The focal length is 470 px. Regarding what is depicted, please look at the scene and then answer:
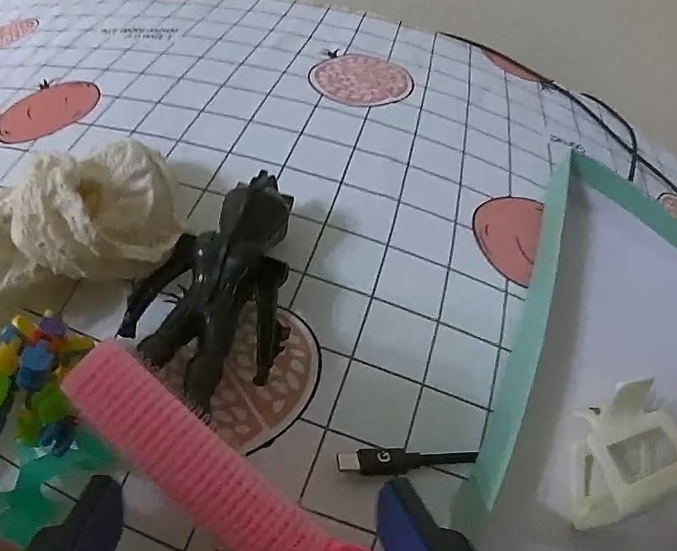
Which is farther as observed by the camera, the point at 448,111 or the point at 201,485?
the point at 448,111

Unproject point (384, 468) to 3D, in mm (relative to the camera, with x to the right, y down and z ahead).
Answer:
(17, 63, 147)

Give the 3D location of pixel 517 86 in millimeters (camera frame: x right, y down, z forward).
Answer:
(140, -146, 322)

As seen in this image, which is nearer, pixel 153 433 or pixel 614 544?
pixel 153 433

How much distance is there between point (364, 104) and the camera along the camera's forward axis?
0.270 meters

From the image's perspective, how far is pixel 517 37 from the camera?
0.372 m

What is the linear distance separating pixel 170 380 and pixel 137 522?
0.052 metres

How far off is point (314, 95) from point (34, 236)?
0.183 m

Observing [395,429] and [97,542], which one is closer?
[97,542]

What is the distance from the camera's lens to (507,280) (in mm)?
211

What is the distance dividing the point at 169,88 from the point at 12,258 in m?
0.160

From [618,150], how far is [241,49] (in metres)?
0.280

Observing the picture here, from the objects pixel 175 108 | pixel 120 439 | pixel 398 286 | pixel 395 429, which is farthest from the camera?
pixel 175 108

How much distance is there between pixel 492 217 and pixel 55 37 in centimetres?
34.9

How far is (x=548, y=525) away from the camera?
0.145 m

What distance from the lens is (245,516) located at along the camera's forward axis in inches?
4.14

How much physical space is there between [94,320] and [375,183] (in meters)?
0.145

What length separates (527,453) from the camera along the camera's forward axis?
0.523 ft

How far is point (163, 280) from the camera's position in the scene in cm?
16.1

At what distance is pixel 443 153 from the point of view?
0.835 feet

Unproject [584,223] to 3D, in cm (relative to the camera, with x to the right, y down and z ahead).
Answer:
(13.6, -3.3, 23.3)

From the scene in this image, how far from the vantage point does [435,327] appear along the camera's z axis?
7.45 inches

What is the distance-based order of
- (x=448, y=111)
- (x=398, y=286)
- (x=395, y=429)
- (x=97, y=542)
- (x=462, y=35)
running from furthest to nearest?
1. (x=462, y=35)
2. (x=448, y=111)
3. (x=398, y=286)
4. (x=395, y=429)
5. (x=97, y=542)
